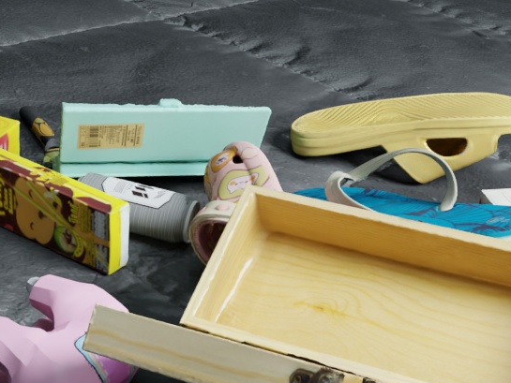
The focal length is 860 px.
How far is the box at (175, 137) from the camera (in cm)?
79.4
